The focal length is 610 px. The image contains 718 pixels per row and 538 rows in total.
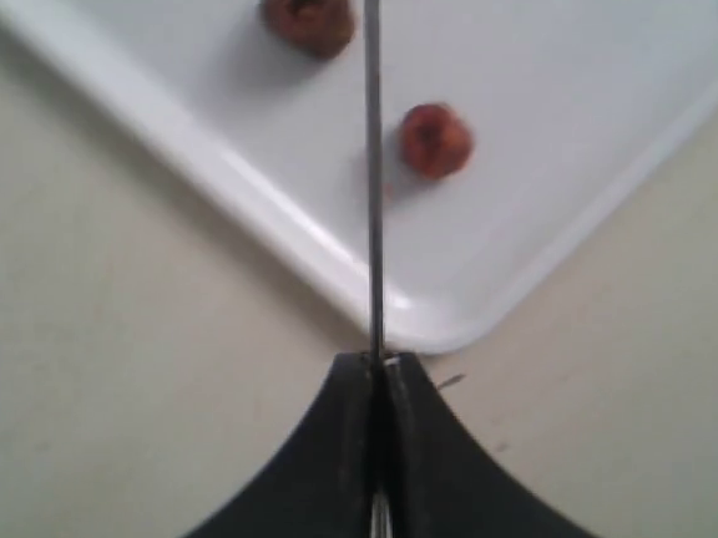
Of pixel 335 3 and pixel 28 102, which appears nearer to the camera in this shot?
pixel 335 3

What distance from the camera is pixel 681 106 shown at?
20.5 cm

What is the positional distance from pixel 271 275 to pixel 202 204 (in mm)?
34

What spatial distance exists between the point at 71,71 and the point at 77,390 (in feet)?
0.37

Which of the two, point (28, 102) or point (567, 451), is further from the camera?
point (567, 451)

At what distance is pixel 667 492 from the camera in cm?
23.7

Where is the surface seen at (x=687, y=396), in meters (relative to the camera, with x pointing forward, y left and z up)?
(0.228, -0.121, -0.047)

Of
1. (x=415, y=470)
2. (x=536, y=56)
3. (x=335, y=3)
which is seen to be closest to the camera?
(x=415, y=470)

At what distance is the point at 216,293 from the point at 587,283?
13.3cm

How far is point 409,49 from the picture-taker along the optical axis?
7.96 inches

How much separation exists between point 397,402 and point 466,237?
128mm

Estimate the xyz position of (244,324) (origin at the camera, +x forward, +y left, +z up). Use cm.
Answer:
(22.3, 4.1, -2.0)

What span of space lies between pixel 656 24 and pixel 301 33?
0.12 metres

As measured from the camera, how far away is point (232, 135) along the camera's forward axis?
8.23 inches

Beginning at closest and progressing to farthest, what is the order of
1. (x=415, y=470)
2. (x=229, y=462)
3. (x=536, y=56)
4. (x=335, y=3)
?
1. (x=415, y=470)
2. (x=335, y=3)
3. (x=536, y=56)
4. (x=229, y=462)

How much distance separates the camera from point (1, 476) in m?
0.23

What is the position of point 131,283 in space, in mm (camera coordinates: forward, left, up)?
(220, 80, -5)

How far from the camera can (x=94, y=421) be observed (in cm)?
23.0

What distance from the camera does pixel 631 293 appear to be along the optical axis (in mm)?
220

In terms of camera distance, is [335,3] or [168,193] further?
[168,193]

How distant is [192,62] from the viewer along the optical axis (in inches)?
8.03

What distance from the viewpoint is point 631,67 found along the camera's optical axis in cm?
20.3

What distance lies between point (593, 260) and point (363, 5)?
4.69 inches
